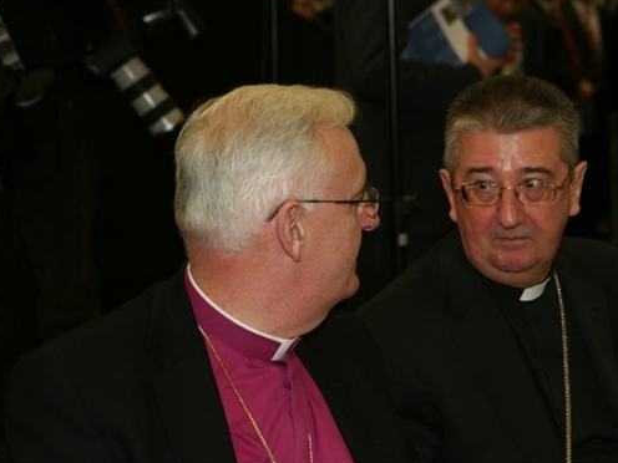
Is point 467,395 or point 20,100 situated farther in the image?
point 20,100

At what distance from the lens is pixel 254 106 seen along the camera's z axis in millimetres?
2304

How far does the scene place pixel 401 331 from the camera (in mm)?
2896

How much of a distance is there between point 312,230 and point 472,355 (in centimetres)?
72

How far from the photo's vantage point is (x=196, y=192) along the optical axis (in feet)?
7.55

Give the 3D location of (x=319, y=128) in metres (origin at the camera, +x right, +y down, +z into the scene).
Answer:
(0.02, -0.17, 2.33)

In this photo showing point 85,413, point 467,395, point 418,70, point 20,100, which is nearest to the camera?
point 85,413

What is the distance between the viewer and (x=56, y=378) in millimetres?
2166

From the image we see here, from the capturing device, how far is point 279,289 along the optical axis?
92.8 inches

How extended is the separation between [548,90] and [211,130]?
1.03 metres

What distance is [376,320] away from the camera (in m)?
2.92

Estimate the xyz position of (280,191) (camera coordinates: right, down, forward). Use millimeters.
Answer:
(-46, -67, 2295)

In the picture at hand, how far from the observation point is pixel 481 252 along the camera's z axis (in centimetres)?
305

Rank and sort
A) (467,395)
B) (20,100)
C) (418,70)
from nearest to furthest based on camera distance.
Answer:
(467,395) < (20,100) < (418,70)

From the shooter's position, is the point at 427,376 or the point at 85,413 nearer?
the point at 85,413

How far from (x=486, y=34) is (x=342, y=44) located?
1.67 ft

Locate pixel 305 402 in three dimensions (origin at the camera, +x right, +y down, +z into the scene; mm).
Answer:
(-6, 304, 2477)

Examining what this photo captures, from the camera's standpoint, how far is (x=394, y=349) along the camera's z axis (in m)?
2.87

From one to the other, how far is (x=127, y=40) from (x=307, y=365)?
1.91 m

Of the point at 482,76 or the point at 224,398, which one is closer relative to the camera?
the point at 224,398

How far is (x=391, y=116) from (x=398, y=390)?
165cm

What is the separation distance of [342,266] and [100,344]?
434 mm

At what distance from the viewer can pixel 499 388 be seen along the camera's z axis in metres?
2.90
